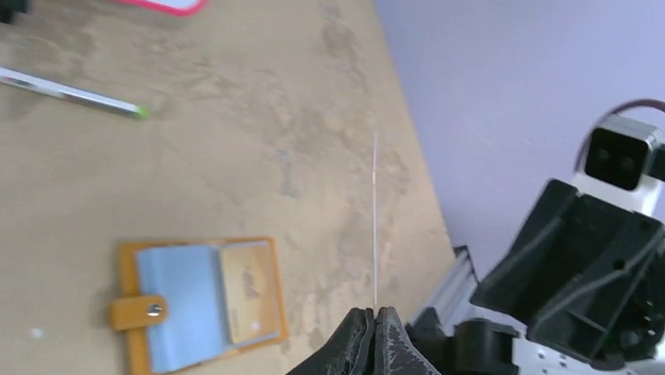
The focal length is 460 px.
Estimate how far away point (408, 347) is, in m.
0.104
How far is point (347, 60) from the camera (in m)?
0.649
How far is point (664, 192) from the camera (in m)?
0.681
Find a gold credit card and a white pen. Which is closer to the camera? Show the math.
Gold credit card: pixel (247, 257), depth ≈ 42.7 cm
White pen: pixel (59, 88), depth ≈ 31.5 cm
Depths: 31.5 < 42.7
Answer: white pen
